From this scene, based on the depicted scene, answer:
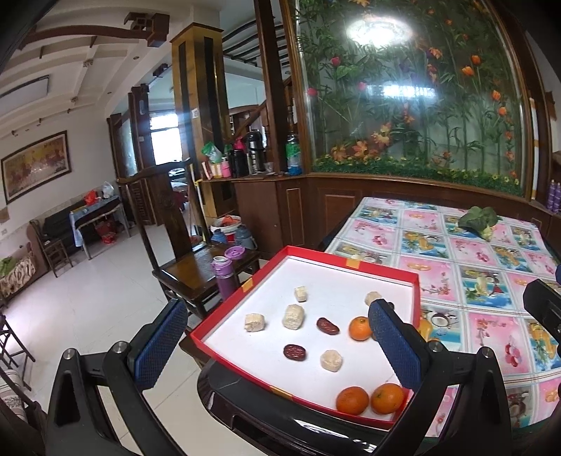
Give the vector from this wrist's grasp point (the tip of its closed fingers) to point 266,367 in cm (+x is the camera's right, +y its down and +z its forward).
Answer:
(-1.4, 11.9, 9.1)

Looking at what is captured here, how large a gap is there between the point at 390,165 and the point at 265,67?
1.212m

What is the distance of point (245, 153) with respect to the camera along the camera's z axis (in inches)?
70.40

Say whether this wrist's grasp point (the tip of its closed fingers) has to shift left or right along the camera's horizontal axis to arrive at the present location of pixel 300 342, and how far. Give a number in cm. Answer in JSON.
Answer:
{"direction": "right", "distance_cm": 2.9}

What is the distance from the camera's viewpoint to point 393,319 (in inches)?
3.32

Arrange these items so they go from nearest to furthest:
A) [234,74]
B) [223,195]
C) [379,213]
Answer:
[379,213]
[223,195]
[234,74]

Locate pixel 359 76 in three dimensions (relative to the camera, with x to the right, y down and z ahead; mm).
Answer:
(561, -1104, 1106)

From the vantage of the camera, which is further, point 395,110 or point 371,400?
point 395,110

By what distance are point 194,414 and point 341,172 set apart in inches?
67.46

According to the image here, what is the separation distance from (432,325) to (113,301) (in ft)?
7.227

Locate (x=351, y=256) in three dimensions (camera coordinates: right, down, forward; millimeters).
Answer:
(154, 40, 439)

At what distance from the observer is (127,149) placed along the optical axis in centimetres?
328.7

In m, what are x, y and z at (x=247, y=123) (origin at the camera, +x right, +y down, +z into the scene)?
(-0.305, -1.118, 1.909)

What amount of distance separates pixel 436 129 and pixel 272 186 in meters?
1.268

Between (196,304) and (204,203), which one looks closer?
(196,304)

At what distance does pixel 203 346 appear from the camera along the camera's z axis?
23.1cm

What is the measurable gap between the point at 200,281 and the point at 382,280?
749 millimetres

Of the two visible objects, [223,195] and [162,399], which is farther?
[223,195]

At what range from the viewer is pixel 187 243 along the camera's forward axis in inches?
43.48

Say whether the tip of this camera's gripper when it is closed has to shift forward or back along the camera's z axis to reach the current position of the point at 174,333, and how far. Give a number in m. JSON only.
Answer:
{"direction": "back", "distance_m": 0.045}

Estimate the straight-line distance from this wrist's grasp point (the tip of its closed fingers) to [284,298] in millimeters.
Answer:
211

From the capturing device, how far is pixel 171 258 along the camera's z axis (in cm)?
215.5

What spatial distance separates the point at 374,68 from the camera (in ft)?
3.353

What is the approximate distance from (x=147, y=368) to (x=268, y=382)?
189 mm

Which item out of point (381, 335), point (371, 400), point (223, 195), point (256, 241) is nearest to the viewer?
point (381, 335)

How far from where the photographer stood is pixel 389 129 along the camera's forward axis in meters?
1.182

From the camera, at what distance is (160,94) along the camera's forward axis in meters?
3.178
